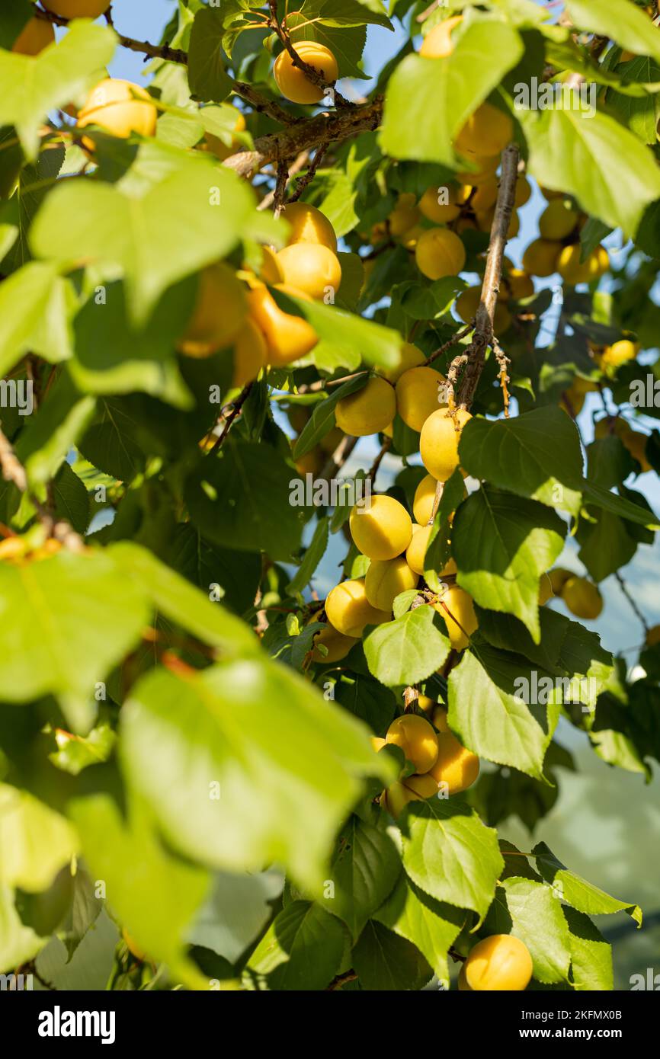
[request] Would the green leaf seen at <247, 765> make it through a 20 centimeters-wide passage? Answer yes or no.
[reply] Yes.
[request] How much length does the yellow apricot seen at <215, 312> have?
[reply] 3.6 centimeters.
